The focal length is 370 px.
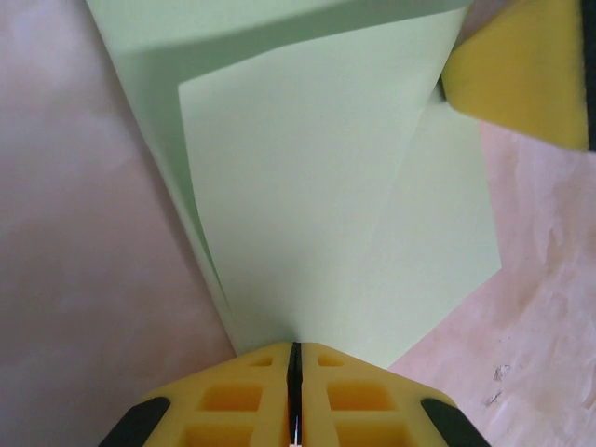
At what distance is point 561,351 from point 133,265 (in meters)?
0.188

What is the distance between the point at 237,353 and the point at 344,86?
7.0 centimetres

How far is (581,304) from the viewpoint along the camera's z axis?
17.0 centimetres

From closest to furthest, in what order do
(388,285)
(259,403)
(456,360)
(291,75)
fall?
(259,403)
(291,75)
(388,285)
(456,360)

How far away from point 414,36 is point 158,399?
105 mm

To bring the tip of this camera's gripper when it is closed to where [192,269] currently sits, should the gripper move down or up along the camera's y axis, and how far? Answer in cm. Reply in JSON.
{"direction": "up", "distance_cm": 2.5}

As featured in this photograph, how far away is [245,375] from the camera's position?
7.2 cm

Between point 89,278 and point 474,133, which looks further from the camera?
point 474,133

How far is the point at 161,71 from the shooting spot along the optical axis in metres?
0.070

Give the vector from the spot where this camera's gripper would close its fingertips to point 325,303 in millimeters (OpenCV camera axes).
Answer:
(8, -14, 2)

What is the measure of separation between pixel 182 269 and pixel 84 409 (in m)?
0.033

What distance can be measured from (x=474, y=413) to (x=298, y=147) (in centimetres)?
12.4

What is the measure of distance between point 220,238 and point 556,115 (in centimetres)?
7.8

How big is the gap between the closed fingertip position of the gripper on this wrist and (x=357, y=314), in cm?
2.2

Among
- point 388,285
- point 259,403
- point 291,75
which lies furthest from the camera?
point 388,285

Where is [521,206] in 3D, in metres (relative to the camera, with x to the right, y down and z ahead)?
(0.086, -0.008, 0.135)

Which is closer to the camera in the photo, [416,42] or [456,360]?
[416,42]

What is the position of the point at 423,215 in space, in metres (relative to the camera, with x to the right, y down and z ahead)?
(0.039, -0.003, 0.110)

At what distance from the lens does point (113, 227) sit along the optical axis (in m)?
0.070

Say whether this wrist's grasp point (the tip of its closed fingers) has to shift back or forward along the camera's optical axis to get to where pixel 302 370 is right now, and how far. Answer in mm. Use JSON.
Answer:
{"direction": "back", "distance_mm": 19}

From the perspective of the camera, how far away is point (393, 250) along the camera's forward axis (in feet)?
0.346

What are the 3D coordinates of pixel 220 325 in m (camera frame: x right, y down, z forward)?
(-0.016, 0.023, 0.084)

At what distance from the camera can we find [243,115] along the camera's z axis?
79mm

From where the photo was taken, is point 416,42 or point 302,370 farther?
point 416,42

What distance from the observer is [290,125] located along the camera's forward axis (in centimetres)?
8.5

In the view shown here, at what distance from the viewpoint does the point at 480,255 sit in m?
0.127

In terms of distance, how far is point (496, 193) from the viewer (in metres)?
0.127
